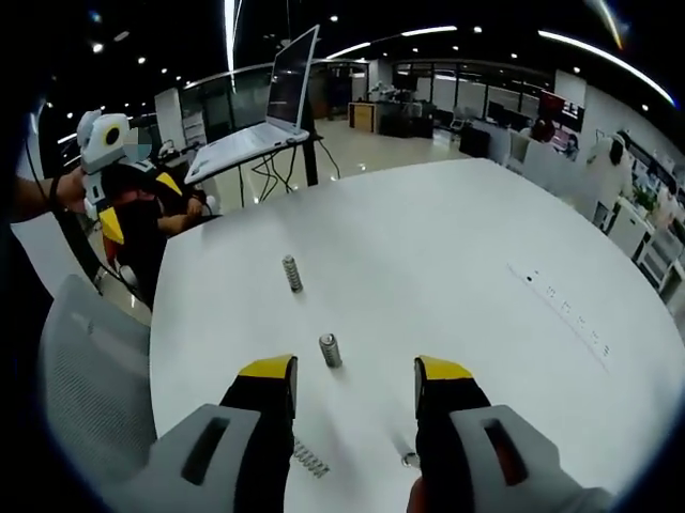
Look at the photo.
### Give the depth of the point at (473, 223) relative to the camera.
Approx. 0.414 m.

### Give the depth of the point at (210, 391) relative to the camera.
Approx. 0.188 m.

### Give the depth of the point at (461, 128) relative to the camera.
Approx. 3.605 m.

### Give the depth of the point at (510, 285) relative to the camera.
Approx. 0.290 m.

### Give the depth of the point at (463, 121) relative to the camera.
Approx. 3.799 m.

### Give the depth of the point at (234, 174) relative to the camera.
Approx. 2.927 m.

